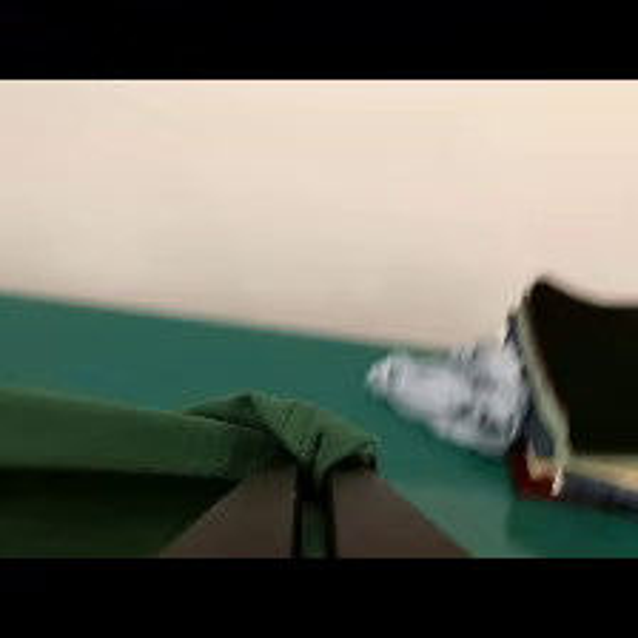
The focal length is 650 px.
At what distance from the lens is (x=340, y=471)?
0.141m

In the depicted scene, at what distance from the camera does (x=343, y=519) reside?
12.0cm
